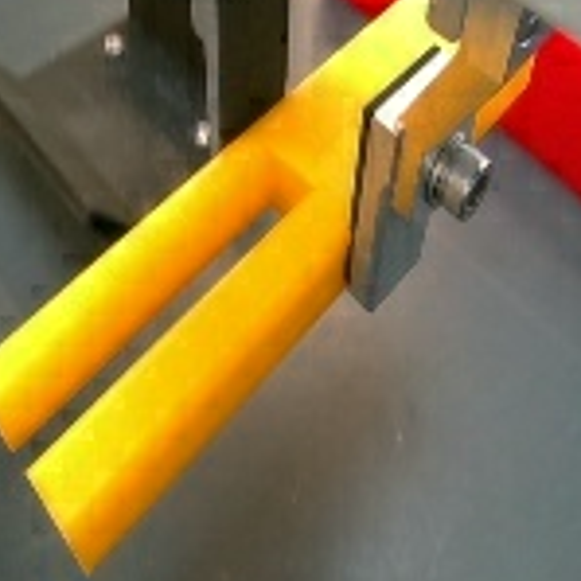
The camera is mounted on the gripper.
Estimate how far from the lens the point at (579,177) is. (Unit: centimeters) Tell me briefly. In camera coordinates, the point at (579,177) has a depth of 29.5 cm.
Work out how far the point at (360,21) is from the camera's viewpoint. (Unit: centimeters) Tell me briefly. From the lens, the point at (360,21) is about 36.8 cm away.
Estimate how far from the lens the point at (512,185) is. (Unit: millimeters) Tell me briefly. From the viewpoint of this photo, the point at (512,185) is 301 mm away.
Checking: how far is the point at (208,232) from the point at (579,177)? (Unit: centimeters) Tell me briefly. Measured in 3D, the distance from the point at (208,232) to the point at (579,177) is 22.3 cm.
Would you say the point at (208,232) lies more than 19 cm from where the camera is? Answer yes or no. No
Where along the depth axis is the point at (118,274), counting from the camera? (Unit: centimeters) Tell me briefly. From where the picture was taken, the point at (118,274) is about 12.9 cm away.
